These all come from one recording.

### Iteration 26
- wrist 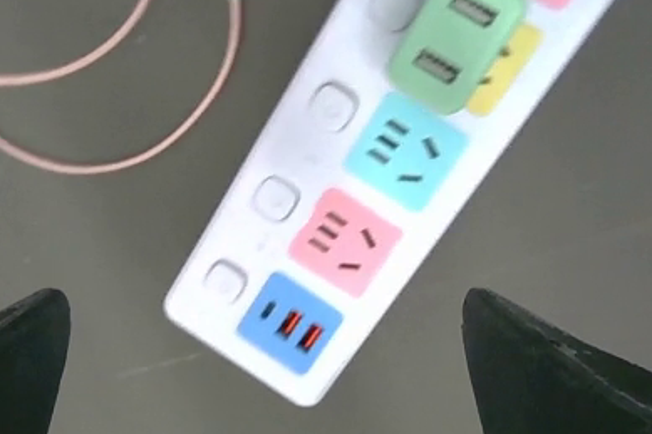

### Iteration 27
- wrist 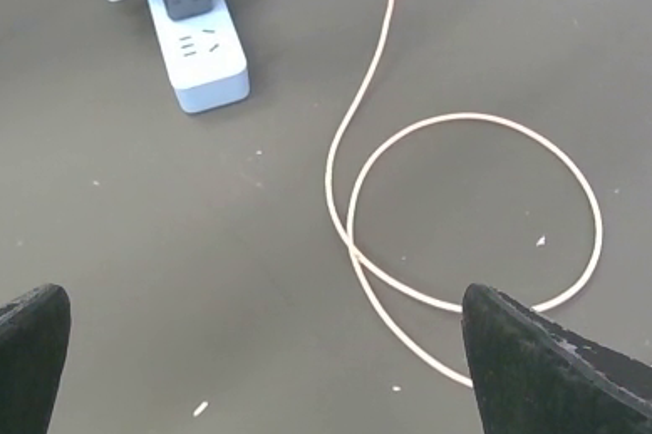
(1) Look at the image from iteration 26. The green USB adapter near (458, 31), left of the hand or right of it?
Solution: right
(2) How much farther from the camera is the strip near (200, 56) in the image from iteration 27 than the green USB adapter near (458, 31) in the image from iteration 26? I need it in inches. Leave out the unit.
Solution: 7.4
